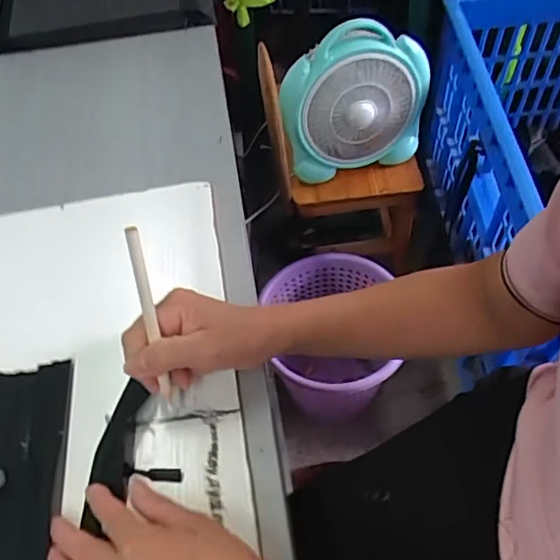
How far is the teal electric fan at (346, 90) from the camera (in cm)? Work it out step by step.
Edges: (354, 18), (354, 168)
Physical span ~ 24.0 cm
Apparent span = 168 - 18 = 150 px
Focal length ~ 570 px
Depth = focal length * physical span / apparent span = 570 * 24.0 / 150 = 91.2 cm
